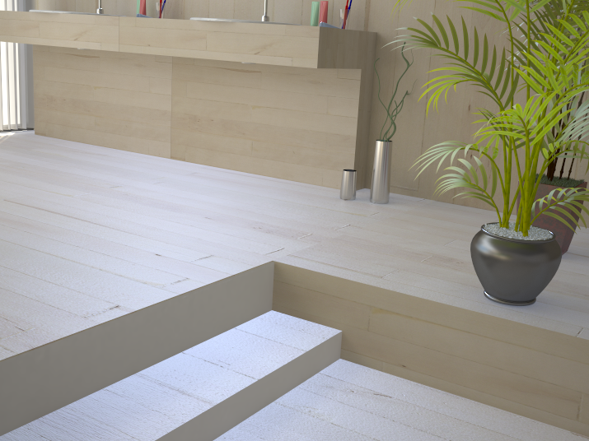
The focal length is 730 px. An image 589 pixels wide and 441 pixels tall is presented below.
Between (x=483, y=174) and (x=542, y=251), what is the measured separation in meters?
0.31

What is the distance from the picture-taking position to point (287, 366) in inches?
80.4

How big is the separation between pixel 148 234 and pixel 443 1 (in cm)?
174

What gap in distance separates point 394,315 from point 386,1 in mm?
1863

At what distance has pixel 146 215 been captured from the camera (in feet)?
9.51

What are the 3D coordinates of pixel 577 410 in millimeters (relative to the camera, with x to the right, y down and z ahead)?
(749, 502, 1911)

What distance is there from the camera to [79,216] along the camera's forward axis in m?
2.81

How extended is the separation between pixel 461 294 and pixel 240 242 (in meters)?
0.82

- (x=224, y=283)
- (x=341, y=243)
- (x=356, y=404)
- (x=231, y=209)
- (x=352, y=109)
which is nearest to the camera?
(x=356, y=404)

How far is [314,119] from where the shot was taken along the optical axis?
3646mm

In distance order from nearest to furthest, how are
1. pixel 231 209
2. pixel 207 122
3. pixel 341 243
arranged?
pixel 341 243 < pixel 231 209 < pixel 207 122

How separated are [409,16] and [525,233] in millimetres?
1708

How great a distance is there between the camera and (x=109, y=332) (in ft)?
5.98

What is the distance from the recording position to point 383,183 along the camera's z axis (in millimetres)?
3328

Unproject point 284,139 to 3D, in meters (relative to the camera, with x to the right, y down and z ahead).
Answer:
(-0.05, -0.42, 3.77)

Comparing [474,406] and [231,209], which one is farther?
[231,209]

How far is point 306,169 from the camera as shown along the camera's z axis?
3723 millimetres

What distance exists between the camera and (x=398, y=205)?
335 centimetres

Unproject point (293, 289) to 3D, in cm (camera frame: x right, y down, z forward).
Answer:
(0, 22, 237)

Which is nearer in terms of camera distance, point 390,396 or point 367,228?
point 390,396

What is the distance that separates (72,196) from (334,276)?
142 cm

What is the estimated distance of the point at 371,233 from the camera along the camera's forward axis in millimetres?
2818

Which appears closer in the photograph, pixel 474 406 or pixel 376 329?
pixel 474 406
